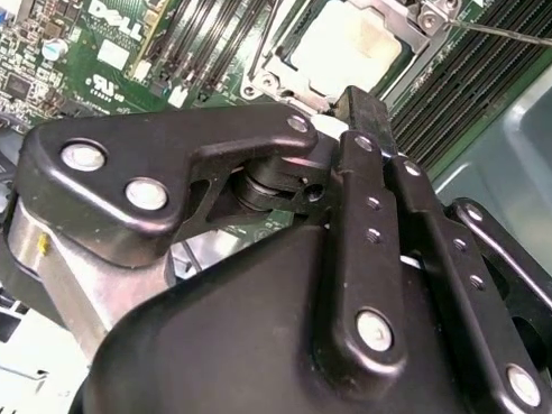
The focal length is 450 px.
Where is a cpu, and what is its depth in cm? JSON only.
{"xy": [343, 47], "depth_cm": 21.2}
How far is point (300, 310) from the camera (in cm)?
6.9
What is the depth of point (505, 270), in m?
0.105
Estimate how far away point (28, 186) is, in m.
0.068
